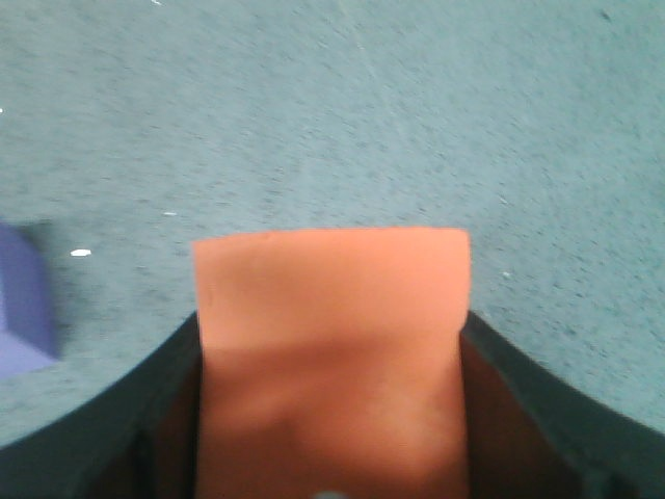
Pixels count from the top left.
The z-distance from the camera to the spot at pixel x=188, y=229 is 29 cm.
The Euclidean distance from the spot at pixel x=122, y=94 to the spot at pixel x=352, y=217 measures 16 cm.
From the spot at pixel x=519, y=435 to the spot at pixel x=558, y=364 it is 23 cm.
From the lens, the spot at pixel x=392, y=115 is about 34 cm away.
